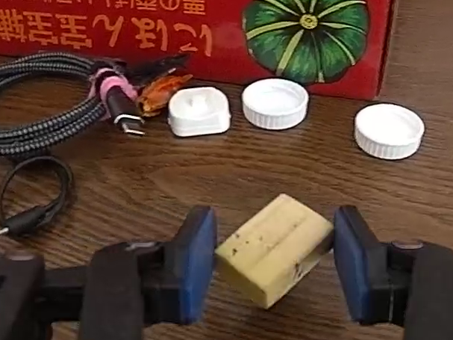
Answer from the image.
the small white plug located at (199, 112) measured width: 28 millimetres
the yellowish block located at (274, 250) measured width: 22 millimetres
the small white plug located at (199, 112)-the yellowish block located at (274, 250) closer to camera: The yellowish block
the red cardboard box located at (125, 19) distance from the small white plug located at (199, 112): 68 millimetres
